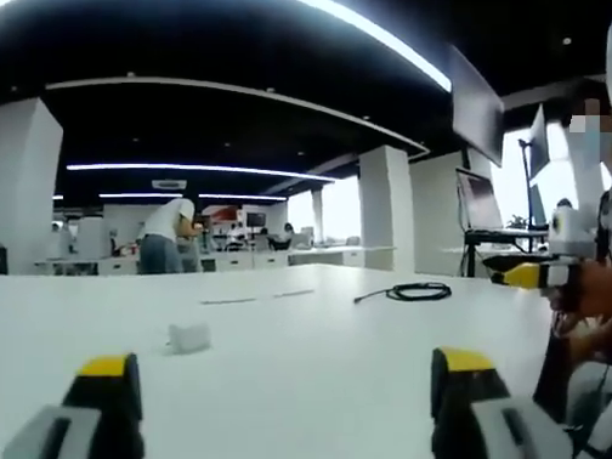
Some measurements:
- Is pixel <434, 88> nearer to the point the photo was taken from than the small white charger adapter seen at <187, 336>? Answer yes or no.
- no
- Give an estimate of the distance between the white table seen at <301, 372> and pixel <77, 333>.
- approximately 35cm
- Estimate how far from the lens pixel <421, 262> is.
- approximately 486cm
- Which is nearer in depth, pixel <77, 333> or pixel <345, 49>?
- pixel <77, 333>
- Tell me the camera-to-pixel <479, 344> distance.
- approximately 25cm
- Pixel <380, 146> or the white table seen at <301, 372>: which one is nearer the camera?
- the white table seen at <301, 372>
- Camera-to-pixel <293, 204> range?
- approximately 634cm
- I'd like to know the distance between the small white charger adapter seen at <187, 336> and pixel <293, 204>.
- approximately 611cm
